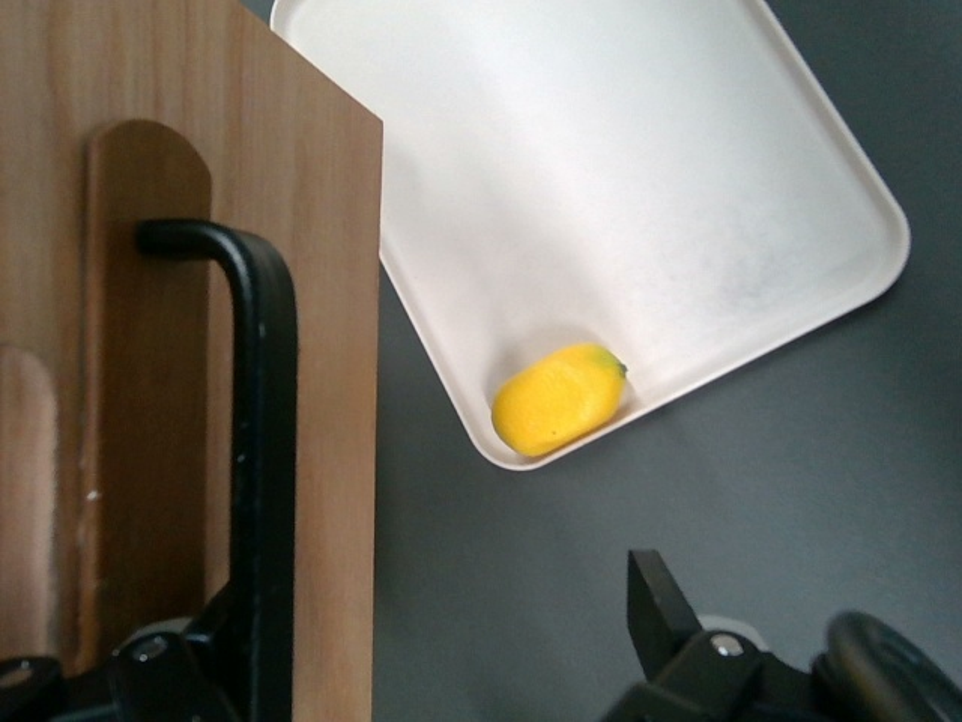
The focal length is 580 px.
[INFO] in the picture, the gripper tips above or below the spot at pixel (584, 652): Above
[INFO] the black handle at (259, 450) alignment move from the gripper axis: Left: 3.4 cm, up: 4.2 cm
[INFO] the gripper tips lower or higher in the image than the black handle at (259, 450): Lower
